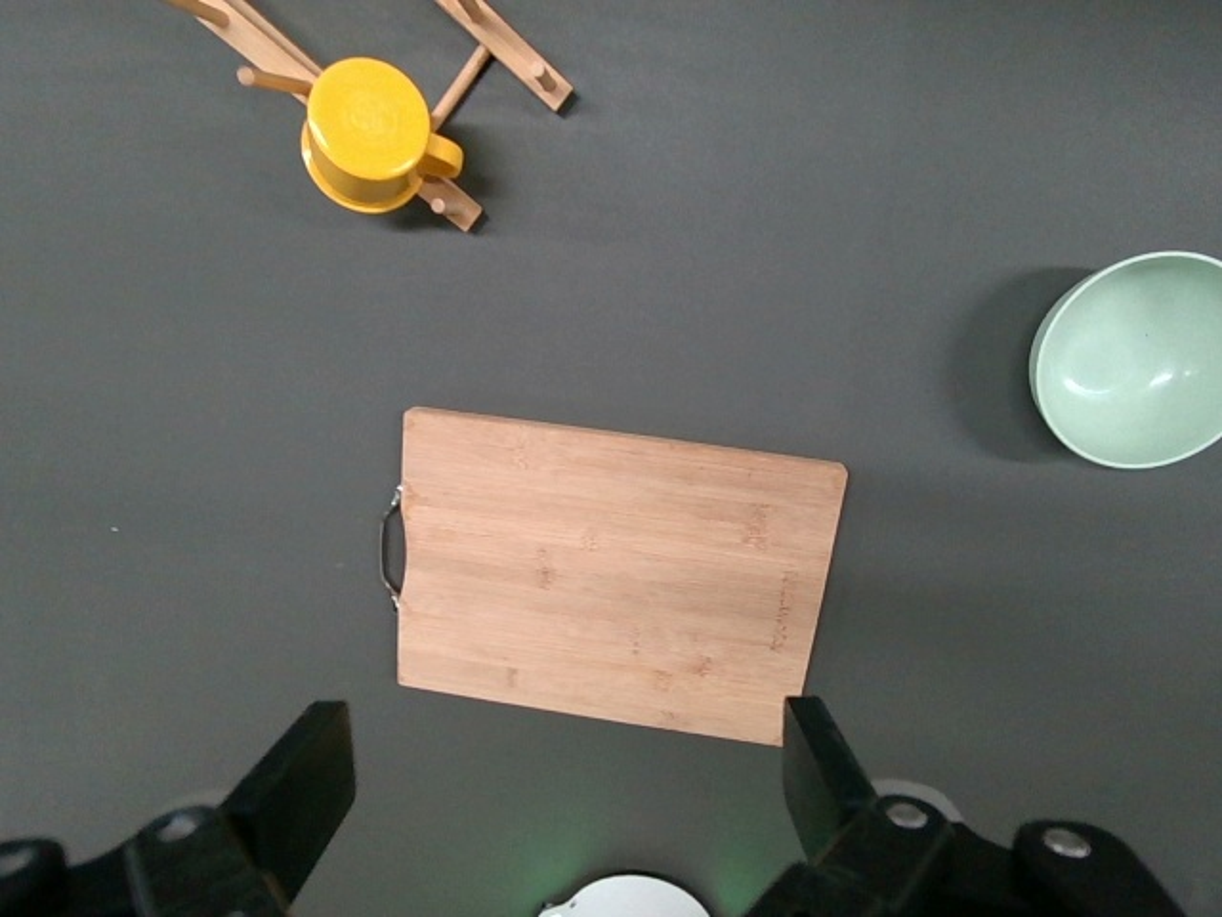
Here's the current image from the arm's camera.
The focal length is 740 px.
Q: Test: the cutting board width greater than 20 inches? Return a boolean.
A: False
